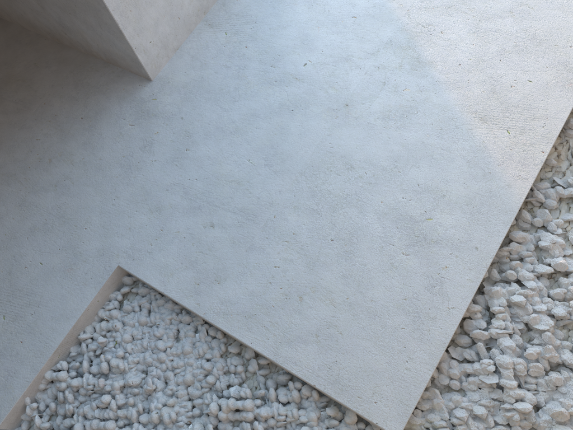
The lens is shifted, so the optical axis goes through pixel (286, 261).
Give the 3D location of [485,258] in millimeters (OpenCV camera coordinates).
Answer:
(664, -9, 1649)

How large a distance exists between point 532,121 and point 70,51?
212cm

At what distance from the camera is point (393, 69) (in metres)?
2.02

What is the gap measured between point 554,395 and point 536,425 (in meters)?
0.12

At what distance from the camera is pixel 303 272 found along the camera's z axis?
1.75m

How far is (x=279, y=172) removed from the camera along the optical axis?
1.93 m

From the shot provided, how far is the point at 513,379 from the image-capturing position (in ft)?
5.05

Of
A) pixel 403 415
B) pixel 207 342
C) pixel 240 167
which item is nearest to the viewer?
pixel 403 415

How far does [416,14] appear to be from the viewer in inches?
82.9

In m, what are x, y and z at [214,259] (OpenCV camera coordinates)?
(-0.27, -0.01, 1.84)

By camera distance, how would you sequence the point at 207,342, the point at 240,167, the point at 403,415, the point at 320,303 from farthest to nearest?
the point at 240,167
the point at 207,342
the point at 320,303
the point at 403,415

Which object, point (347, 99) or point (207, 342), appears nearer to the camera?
point (207, 342)

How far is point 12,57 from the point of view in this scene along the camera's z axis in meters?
2.49

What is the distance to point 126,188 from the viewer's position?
2042mm

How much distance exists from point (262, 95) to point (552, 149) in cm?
117

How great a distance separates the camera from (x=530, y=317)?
160cm

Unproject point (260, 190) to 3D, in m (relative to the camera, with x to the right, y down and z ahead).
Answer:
(-0.10, -0.28, 1.92)

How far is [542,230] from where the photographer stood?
1741 millimetres

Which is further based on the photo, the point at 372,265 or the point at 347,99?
the point at 347,99

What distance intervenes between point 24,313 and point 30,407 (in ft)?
1.18

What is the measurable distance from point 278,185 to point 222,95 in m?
0.54

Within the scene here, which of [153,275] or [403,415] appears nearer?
[403,415]

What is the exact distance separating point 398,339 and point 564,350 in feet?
1.73
